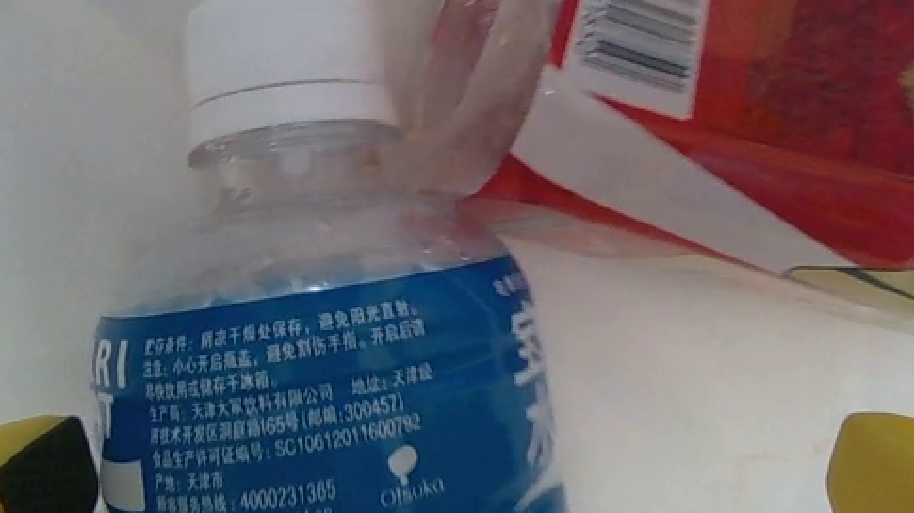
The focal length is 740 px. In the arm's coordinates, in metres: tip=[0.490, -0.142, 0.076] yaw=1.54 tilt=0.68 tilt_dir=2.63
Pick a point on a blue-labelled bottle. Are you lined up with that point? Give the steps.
Blue-labelled bottle: at (336, 481)
Where the gripper would land if it went straight down: (458, 452)
Gap right in the image ≈ -0.018 m
Gap up in the image ≈ 0.000 m
Image right, in the arm's axes = (cos(yaw), sin(yaw)) = (cos(1.54), sin(1.54)) = (0.031, 1.000)
Image up, in the arm's axes = (-sin(yaw), cos(yaw)) = (-1.000, 0.031)
Move = gap right · image right + gap up · image up = -0.018 · (0.031, 1.000) + 0.000 · (-1.000, 0.031) = (-0.001, -0.018) m
Goal = tip + move = (0.490, -0.142) + (-0.001, -0.018) = (0.489, -0.160) m
Distance to move = √((-0.001)² + (-0.018)²) = 0.018 m
Lined up (within 0.02 m)? 0.018 < 0.02, so yes
